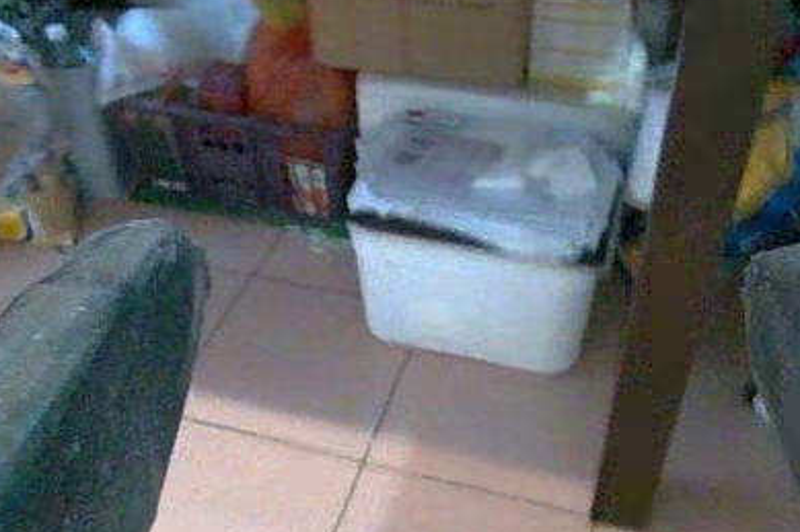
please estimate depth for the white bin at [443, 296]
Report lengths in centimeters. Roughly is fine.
103

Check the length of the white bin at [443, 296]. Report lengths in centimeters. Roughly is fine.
28

